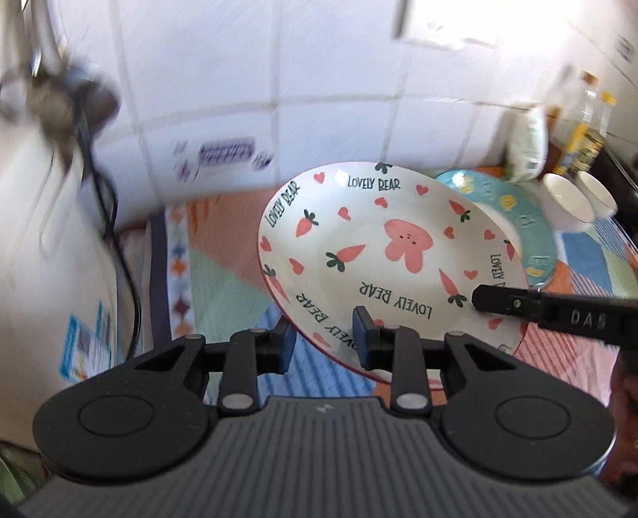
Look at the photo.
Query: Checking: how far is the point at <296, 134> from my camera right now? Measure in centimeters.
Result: 29.3 centimeters
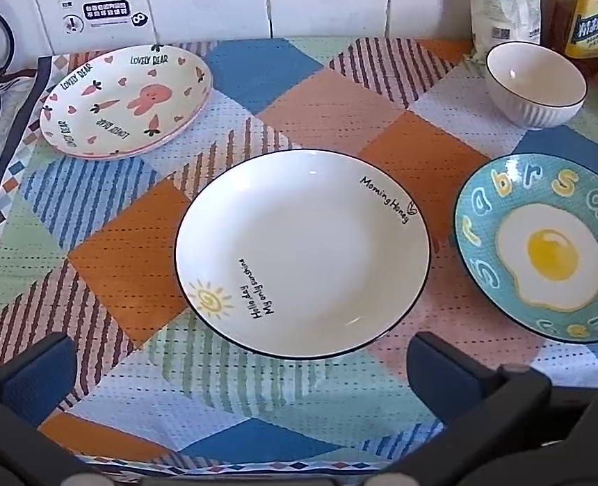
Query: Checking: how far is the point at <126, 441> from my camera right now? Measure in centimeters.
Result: 41.3 centimeters
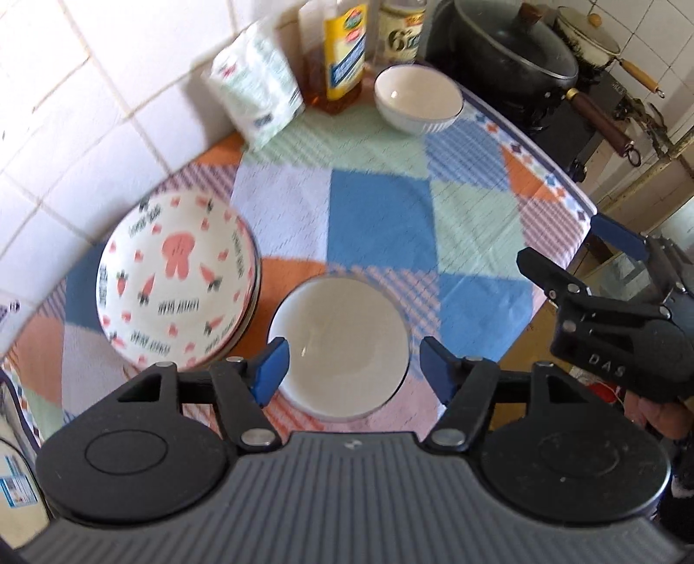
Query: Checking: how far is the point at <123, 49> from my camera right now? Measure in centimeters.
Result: 18.6 centimeters
